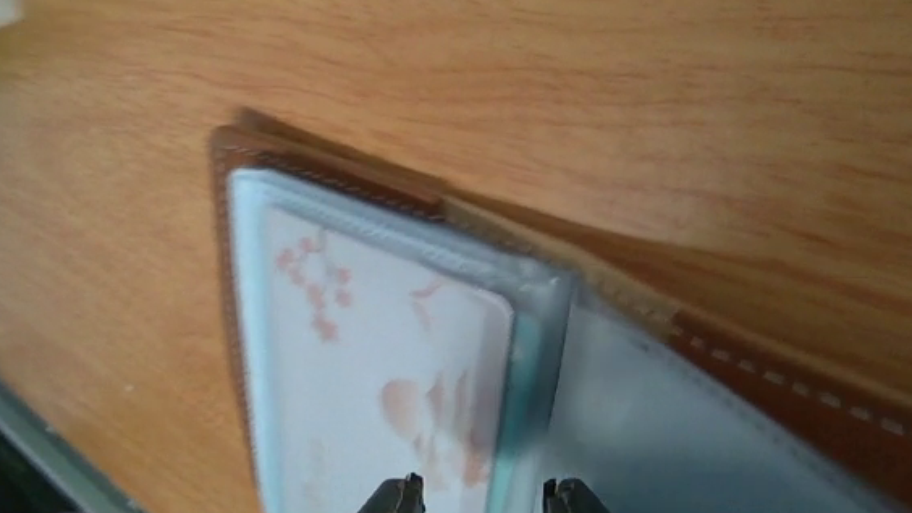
- Bucketing x into two bins where bin 0 is the left half, which does the part of the card holder at x=683, y=416 fall in, column 0 or column 1?
= column 1
- In a left-right mirrored copy of this photo, which side shows the card holder at x=683, y=416, right or left?
= left
